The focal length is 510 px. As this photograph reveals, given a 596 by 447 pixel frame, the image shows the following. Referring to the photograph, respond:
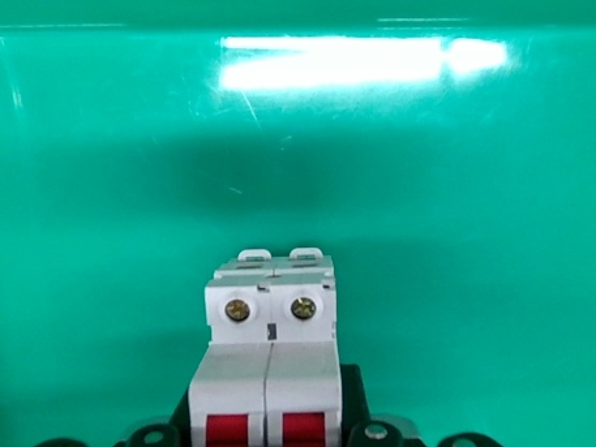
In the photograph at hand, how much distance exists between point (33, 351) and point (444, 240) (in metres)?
0.17

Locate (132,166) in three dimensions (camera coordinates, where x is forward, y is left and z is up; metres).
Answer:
(0.186, 0.061, 0.021)

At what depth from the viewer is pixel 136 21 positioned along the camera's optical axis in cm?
17.1

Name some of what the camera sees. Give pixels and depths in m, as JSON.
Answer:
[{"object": "breaker", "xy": [268, 348], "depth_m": 0.139}]

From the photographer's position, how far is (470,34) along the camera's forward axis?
172mm

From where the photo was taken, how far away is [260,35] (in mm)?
175

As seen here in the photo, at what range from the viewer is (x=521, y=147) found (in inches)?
7.09

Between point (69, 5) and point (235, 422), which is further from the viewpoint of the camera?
point (69, 5)

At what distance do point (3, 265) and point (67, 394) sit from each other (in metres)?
0.06

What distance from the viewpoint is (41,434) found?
0.21 meters

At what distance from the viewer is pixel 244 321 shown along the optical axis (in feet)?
0.46

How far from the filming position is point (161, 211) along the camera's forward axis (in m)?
0.19

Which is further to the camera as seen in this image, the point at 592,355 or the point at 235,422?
the point at 592,355

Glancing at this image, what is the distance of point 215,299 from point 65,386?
0.11 metres

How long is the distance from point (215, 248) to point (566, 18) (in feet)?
0.48

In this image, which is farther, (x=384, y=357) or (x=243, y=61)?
(x=384, y=357)

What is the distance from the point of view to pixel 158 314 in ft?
0.65

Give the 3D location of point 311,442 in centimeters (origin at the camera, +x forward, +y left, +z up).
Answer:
(12.3, -0.3, -5.3)
